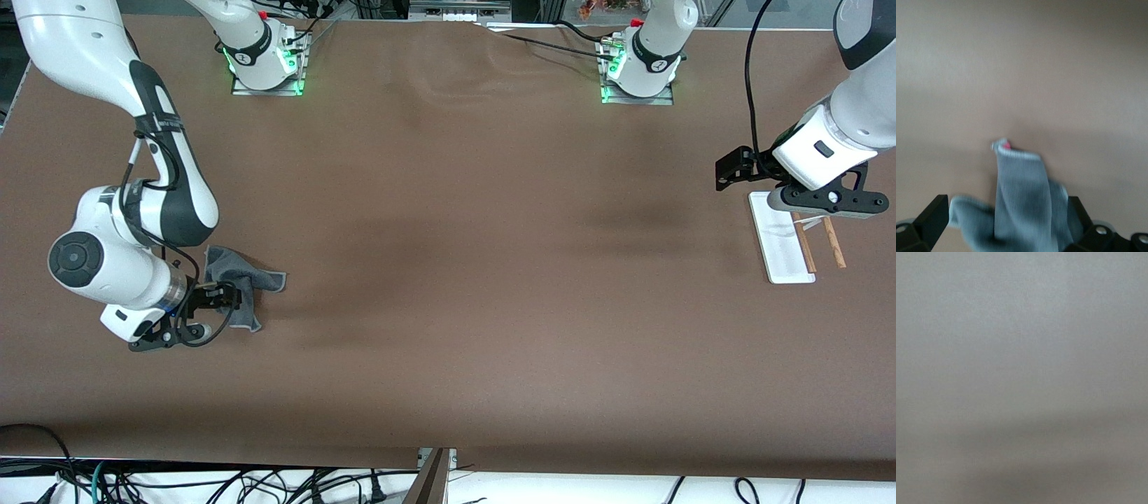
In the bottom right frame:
the camera and the surface at (x=921, y=395) less than 1 m apart?
Answer: Yes.
Guess how far the surface at (x=945, y=436) is from the lens. (in m)
Answer: 0.550
Depth of the surface at (x=903, y=292) from the viewer? (in m)
Answer: 0.528
From this vantage point, how far off is the surface at (x=1125, y=274)? (in m)
Answer: 0.511
Could you estimate how far the surface at (x=904, y=284) is from the camera? (in m)
Answer: 0.526
How far would I have to move to get from the surface at (x=1125, y=274) to the surface at (x=903, y=292) in a straight line? (in m)
Answer: 0.302
How far into the scene is the surface at (x=938, y=348), counting from the camera? (in m)
Answer: 0.534
Please estimate how far the surface at (x=938, y=348) lies from the surface at (x=1118, y=407). (in m)
Answer: 0.269
